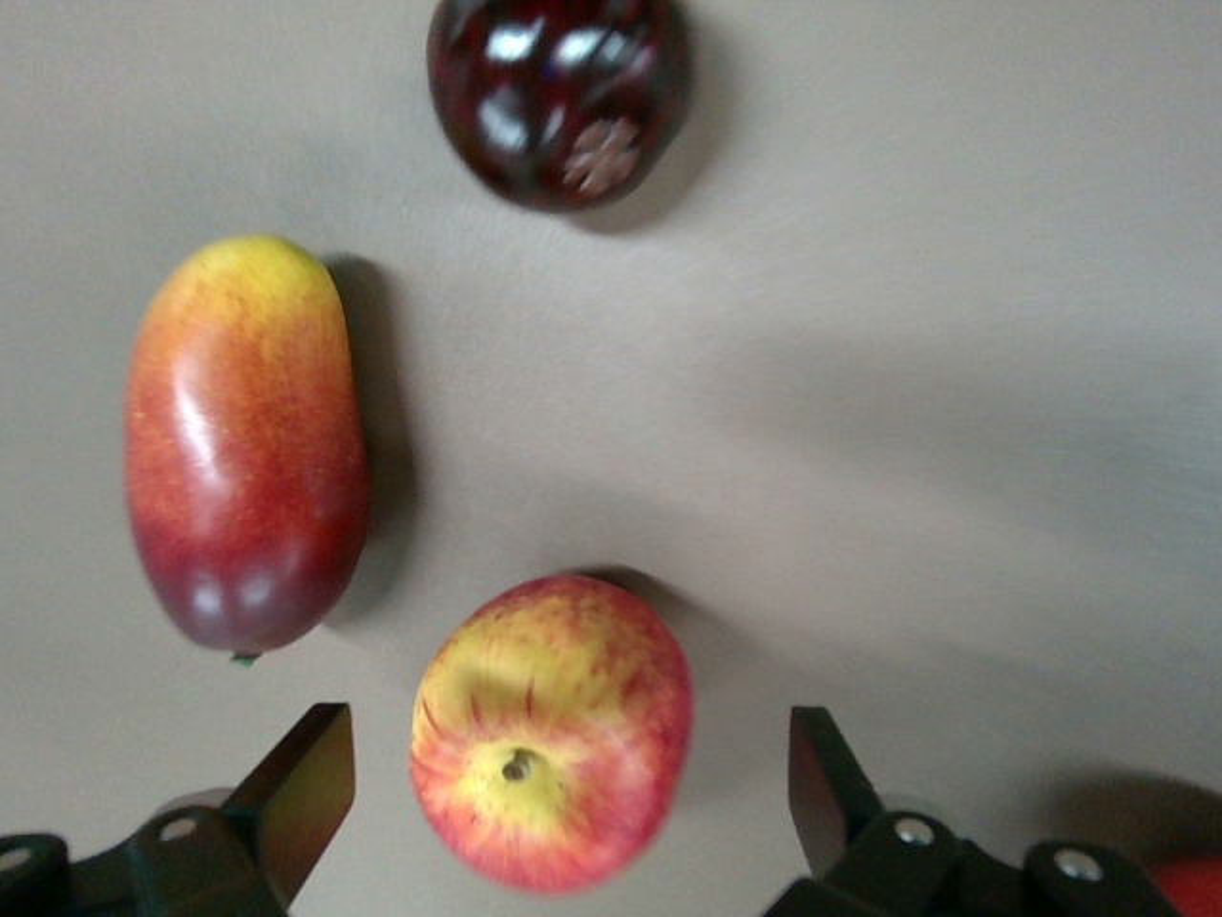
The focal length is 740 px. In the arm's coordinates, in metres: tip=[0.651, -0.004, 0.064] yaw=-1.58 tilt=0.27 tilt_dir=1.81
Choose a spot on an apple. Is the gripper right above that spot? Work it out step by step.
Apple: at (548, 730)
Where the gripper would land: (574, 740)
Gap right in the image ≈ -0.006 m
Gap up in the image ≈ 0.003 m
Image right, in the arm's axes = (cos(yaw), sin(yaw)) = (cos(-1.58), sin(-1.58)) = (-0.009, -1.000)
Image up, in the arm's axes = (-sin(yaw), cos(yaw)) = (1.000, -0.009)
Move = gap right * image right + gap up * image up = -0.006 * (-0.009, -1.000) + 0.003 * (1.000, -0.009) = (0.003, 0.006) m
New position = tip + move = (0.651, -0.004) + (0.003, 0.006) = (0.654, 0.002) m
Distance to move = sqrt(0.003^2 + 0.006^2) = 0.007 m
Lined up (within 0.02 m)? 0.007 < 0.02, so yes
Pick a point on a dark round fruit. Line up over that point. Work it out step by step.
Dark round fruit: at (556, 98)
Where the gripper would land: (574, 740)
Gap right in the image ≈ -0.003 m
Gap up in the image ≈ 0.140 m
Image right, in the arm's axes = (cos(yaw), sin(yaw)) = (cos(-1.58), sin(-1.58)) = (-0.009, -1.000)
Image up, in the arm's axes = (-sin(yaw), cos(yaw)) = (1.000, -0.009)
Move = gap right * image right + gap up * image up = -0.003 * (-0.009, -1.000) + 0.140 * (1.000, -0.009) = (0.140, 0.002) m
New position = tip + move = (0.651, -0.004) + (0.140, 0.002) = (0.791, -0.002) m
Distance to move = sqrt(0.140^2 + 0.002^2) = 0.140 m
Lined up already (within 0.02 m)? 0.140 >= 0.02, so no
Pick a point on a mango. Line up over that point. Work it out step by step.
Mango: at (247, 442)
Where the gripper would land: (574, 740)
Gap right in the image ≈ -0.090 m
Gap up in the image ≈ 0.066 m
Image right, in the arm's axes = (cos(yaw), sin(yaw)) = (cos(-1.58), sin(-1.58)) = (-0.009, -1.000)
Image up, in the arm's axes = (-sin(yaw), cos(yaw)) = (1.000, -0.009)
Move = gap right * image right + gap up * image up = -0.090 * (-0.009, -1.000) + 0.066 * (1.000, -0.009) = (0.067, 0.089) m
New position = tip + move = (0.651, -0.004) + (0.067, 0.089) = (0.718, 0.085) m
Distance to move = sqrt(0.067^2 + 0.089^2) = 0.111 m
Lined up already (within 0.02 m)? 0.111 >= 0.02, so no
